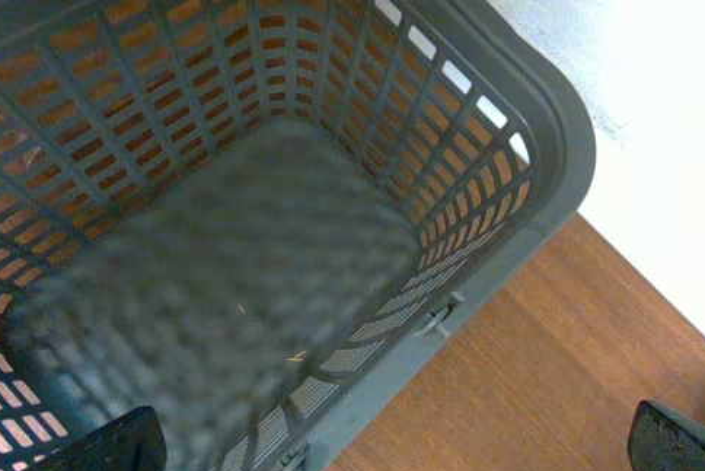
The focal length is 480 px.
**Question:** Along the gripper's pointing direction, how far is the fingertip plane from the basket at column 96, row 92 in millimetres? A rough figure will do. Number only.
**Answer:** 270

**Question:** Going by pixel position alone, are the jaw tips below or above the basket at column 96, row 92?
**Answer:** below

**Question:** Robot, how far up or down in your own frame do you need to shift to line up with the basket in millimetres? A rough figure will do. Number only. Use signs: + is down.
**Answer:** -36

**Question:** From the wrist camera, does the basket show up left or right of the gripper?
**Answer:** left

